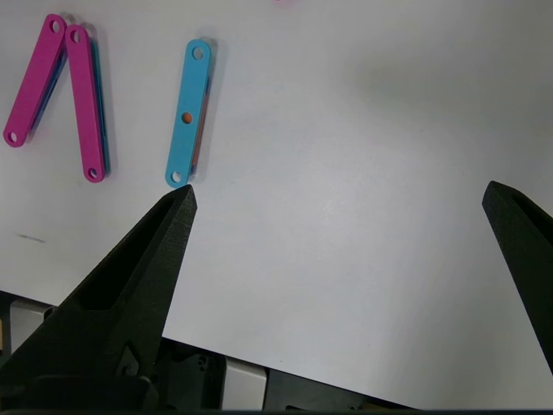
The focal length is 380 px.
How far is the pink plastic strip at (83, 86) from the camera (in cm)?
31.0
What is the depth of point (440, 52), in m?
0.26
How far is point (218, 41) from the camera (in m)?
0.29
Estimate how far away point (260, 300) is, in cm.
34.7
